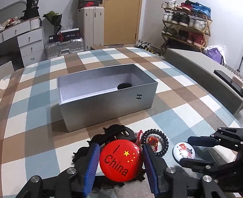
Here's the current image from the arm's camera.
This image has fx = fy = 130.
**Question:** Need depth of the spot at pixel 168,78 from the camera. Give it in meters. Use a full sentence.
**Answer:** In camera coordinates, the spot at pixel 168,78 has a depth of 0.397 meters.

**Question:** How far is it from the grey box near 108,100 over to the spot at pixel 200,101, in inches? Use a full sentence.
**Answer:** The segment joining the grey box near 108,100 and the spot at pixel 200,101 has a length of 10.7 inches.

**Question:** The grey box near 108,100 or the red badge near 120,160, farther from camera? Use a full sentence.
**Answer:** Of the grey box near 108,100 and the red badge near 120,160, the camera is farther from the grey box.

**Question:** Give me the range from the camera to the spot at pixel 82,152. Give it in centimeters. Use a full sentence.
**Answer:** In camera coordinates, the spot at pixel 82,152 has a depth of 16.1 centimeters.

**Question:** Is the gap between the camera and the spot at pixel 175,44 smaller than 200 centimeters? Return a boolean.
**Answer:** true

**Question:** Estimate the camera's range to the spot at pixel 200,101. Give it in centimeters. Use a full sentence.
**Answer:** In camera coordinates, the spot at pixel 200,101 has a depth of 31.3 centimeters.

